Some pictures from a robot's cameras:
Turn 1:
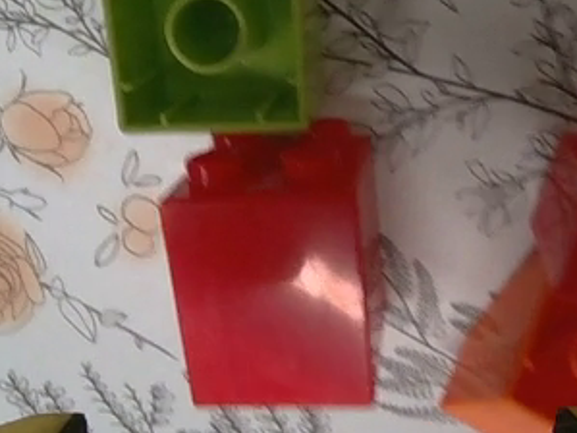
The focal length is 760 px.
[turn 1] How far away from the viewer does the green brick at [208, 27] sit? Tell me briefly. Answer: Around 12.3cm.
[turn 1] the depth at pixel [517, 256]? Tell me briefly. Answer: Approximately 14.5cm.
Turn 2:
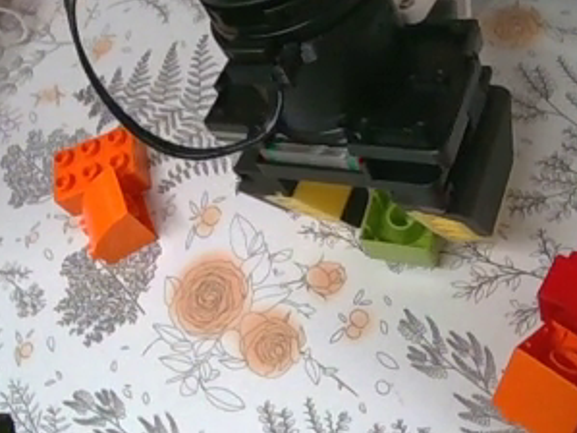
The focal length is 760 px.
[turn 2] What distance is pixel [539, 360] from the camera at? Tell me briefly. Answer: Looks like 27.5cm.
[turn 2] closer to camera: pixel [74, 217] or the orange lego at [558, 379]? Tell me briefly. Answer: The orange lego at [558, 379] is closer.
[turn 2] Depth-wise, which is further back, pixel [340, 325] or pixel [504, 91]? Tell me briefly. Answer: Looks like pixel [340, 325].
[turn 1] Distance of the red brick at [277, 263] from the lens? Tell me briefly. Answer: Somewhere near 11.9cm.
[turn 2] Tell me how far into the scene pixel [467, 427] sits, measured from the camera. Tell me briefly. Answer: The camera is 30.3cm from pixel [467, 427].
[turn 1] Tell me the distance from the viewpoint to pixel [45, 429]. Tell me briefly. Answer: 8.6cm, roughly.
